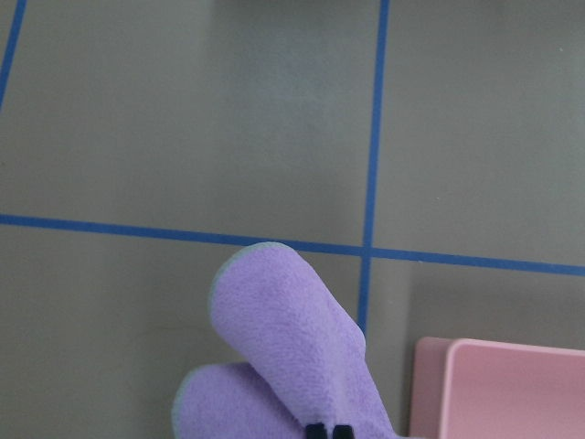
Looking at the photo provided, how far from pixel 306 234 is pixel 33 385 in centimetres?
30.1

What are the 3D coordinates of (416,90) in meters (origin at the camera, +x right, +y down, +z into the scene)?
(0.137, -0.143, 0.472)

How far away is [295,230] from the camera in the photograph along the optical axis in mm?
440

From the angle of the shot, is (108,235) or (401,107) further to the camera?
(401,107)

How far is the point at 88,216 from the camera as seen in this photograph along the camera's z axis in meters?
0.43

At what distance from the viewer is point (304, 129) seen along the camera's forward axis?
0.46 metres

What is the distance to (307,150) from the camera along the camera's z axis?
454 millimetres

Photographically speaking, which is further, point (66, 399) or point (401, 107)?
point (401, 107)

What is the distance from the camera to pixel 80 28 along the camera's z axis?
1.514 ft

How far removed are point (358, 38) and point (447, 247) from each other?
0.25 metres

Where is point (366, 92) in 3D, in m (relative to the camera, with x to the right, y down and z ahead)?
(0.080, -0.139, 0.468)

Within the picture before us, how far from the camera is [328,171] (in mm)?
452

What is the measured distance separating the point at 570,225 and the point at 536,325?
116 millimetres

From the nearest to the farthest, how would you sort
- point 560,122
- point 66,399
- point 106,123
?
point 66,399 → point 106,123 → point 560,122

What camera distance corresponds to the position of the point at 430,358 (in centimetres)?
37.4

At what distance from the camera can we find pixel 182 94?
1.496ft

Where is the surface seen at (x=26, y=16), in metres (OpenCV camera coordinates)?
(-0.293, -0.220, 0.460)

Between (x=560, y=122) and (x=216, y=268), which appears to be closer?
(x=216, y=268)

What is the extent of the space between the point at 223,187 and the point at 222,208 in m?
0.02

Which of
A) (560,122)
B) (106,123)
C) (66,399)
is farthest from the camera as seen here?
(560,122)

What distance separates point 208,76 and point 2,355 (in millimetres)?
347

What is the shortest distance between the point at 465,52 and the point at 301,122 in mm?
208

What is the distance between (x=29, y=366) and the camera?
404 mm
